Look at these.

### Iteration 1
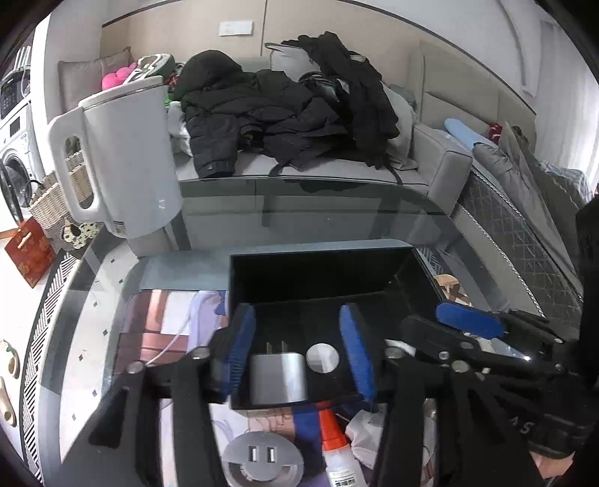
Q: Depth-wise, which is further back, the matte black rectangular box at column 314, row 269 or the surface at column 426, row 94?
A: The surface at column 426, row 94
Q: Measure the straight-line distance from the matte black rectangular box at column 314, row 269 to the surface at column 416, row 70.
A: Approx. 1407 millimeters
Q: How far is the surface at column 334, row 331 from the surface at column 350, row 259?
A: Approx. 72 millimeters
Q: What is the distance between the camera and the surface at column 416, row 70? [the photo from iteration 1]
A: Approx. 882 millimeters

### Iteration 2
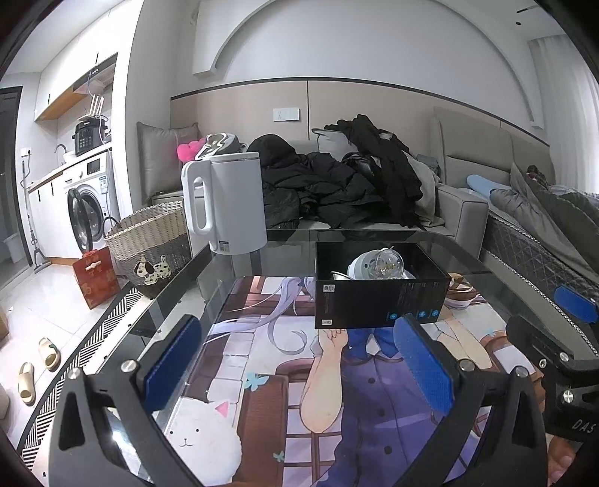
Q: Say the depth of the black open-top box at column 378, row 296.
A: Approx. 253 millimeters
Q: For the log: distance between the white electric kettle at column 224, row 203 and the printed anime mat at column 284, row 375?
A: Approx. 361 millimeters
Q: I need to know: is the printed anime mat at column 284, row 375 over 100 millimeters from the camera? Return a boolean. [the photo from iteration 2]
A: True
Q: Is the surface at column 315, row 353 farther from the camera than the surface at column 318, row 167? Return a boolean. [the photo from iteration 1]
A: False
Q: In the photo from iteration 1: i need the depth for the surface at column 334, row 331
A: Approx. 211 millimeters
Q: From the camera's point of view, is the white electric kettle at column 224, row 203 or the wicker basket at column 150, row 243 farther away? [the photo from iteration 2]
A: The wicker basket
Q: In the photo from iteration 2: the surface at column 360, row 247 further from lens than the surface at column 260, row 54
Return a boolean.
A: False
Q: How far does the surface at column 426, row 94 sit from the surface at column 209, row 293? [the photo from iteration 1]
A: Approx. 1444 millimeters
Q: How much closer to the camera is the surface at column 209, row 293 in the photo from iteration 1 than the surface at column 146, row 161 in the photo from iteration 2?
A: 836 millimeters
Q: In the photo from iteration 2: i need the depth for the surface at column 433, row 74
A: Approx. 1120 millimeters
